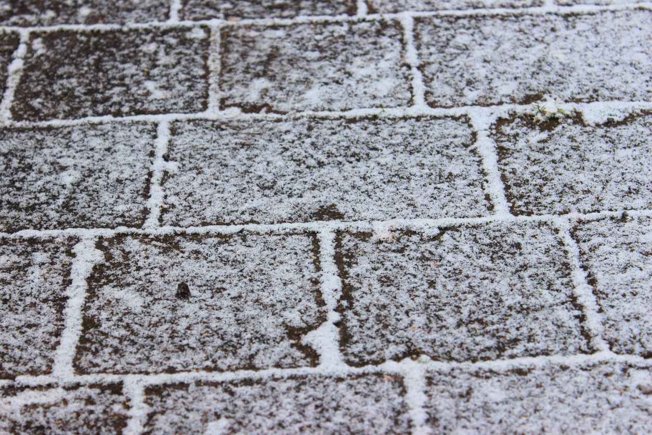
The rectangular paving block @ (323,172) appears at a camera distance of 27.6 inches.
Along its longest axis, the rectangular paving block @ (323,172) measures 9.3 inches.
